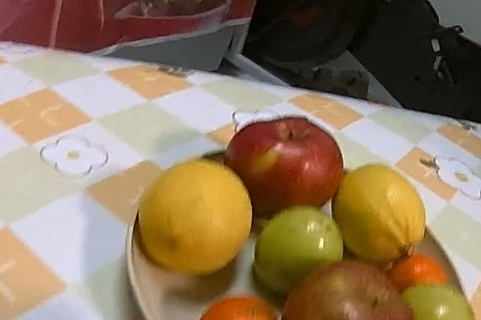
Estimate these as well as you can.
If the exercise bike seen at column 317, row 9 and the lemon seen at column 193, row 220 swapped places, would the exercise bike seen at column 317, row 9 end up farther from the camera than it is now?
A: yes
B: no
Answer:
B: no
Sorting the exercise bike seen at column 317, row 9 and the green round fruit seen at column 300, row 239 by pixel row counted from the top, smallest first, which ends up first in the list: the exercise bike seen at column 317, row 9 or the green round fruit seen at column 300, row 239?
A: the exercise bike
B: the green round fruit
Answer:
A: the exercise bike
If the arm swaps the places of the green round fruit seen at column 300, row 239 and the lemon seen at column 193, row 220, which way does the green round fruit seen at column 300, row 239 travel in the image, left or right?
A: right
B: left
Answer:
B: left
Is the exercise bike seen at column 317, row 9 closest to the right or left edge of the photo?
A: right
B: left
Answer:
A: right
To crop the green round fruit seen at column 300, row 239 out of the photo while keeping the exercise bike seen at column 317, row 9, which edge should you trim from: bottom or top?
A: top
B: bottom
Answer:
B: bottom
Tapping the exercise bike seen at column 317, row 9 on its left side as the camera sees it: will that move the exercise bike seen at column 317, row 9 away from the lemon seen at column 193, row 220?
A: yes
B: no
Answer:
A: yes
